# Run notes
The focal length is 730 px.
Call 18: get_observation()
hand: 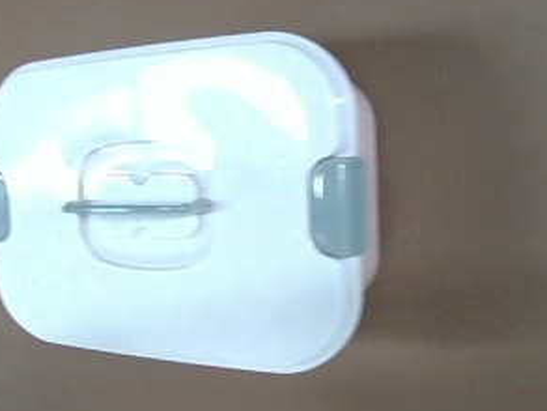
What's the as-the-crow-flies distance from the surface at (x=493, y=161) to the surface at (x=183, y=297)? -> 10.4 inches
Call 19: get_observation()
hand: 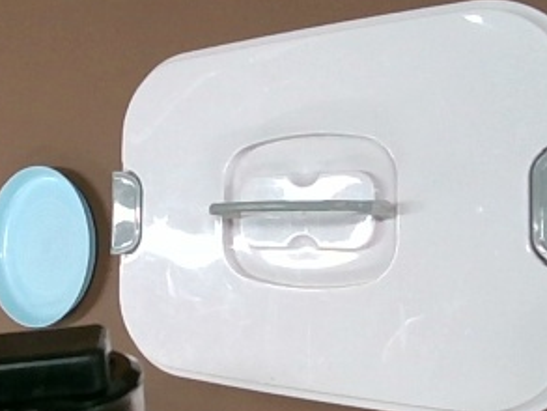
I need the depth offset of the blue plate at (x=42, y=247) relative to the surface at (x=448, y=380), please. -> 15.1 inches
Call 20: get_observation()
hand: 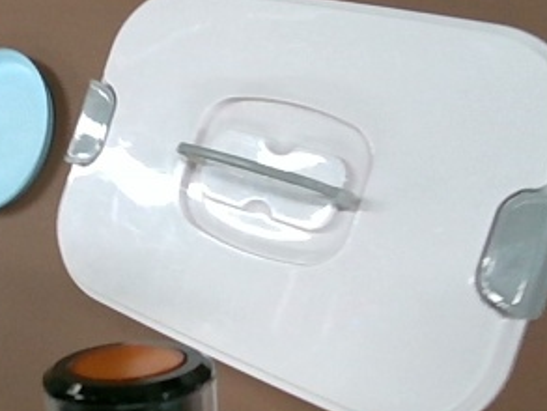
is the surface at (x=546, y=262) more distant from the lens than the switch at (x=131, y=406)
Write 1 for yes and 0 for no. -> 1
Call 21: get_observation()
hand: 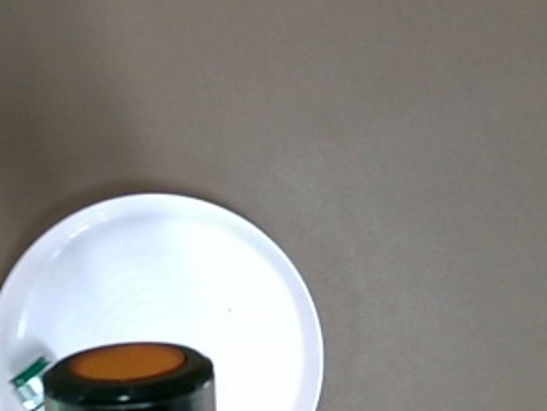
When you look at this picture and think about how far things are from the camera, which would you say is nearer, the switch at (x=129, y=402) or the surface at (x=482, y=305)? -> the switch at (x=129, y=402)
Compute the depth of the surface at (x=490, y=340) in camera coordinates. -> 16.9 inches
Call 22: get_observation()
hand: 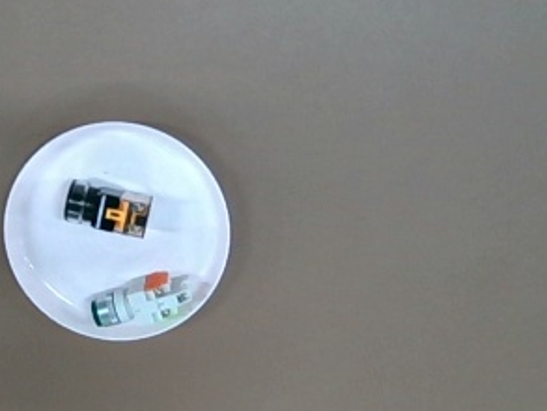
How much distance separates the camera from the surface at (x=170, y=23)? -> 22.1 inches
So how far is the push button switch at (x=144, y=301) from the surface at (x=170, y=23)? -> 8.8 inches
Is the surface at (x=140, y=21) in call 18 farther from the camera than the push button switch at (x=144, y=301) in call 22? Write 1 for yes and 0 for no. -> 1
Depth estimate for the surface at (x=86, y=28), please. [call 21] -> 15.4 inches
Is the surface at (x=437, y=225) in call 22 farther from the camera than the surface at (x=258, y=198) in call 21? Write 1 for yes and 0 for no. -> 1
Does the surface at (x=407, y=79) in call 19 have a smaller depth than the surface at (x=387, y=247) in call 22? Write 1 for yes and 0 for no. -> 1
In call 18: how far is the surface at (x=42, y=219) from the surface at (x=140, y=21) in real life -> 9.3 inches
